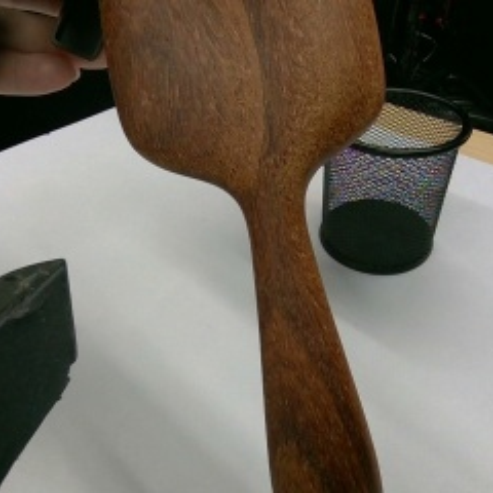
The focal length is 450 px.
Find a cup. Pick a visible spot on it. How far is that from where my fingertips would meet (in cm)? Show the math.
Where the fingertips would meet: pixel (284, 280), depth ≈ 11.2 cm
Cup: pixel (387, 173), depth ≈ 25.6 cm
Ahead = object depth - fingertip depth = 25.6 - 11.2 = 14.4 cm
Right of the fingertips ≈ 7.1 cm
Down from the fingertips ≈ -5.1 cm
Straight-line distance = √(ahead² + right² + down²) = √(14.4² + 7.1² + (-5.1)²) = 16.8 cm
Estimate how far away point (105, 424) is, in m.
0.237
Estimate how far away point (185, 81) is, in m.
0.123
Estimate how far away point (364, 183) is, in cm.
26.8
